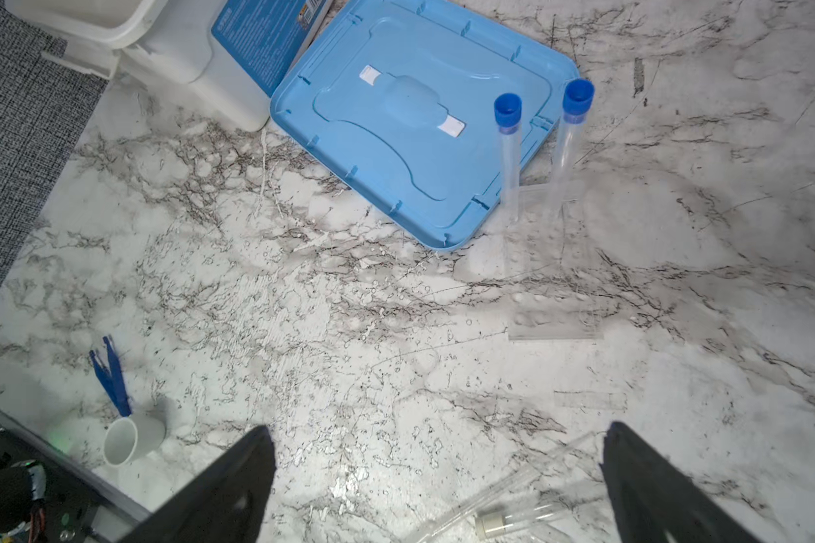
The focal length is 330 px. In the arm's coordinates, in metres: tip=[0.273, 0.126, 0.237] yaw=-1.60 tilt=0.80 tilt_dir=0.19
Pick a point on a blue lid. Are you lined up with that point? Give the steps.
Blue lid: pixel (383, 100)
Where the gripper would land if lowered straight down: (484, 394)
Error right in the image ≈ -0.106 m
Error up in the image ≈ 0.319 m
Image right, in the arm's axes = (cos(yaw), sin(yaw)) = (cos(-1.60), sin(-1.60)) = (-0.029, -1.000)
Image up, in the arm's axes = (-sin(yaw), cos(yaw)) = (1.000, -0.029)
Move = error right * image right + error up * image up = -0.106 * (-0.029, -1.000) + 0.319 * (1.000, -0.029) = (0.322, 0.097) m
Target = tip + move = (0.273, 0.126) + (0.322, 0.097) = (0.595, 0.223) m
Distance to move = sqrt(0.322^2 + 0.097^2) = 0.336 m
Lined up (within 0.02 m)? 0.336 >= 0.02, so no
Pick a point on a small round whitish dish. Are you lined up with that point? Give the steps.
Small round whitish dish: pixel (137, 432)
Where the gripper would land if lowered straight down: (484, 394)
Error right in the image ≈ -0.354 m
Error up in the image ≈ -0.035 m
Image right, in the arm's axes = (cos(yaw), sin(yaw)) = (cos(-1.60), sin(-1.60)) = (-0.029, -1.000)
Image up, in the arm's axes = (-sin(yaw), cos(yaw)) = (1.000, -0.029)
Move = error right * image right + error up * image up = -0.354 * (-0.029, -1.000) + (-0.035) * (1.000, -0.029) = (-0.025, 0.355) m
Target = tip + move = (0.273, 0.126) + (-0.025, 0.355) = (0.248, 0.481) m
Distance to move = sqrt((-0.025)^2 + 0.355^2) = 0.356 m
Lined up (within 0.02 m)? 0.356 >= 0.02, so no
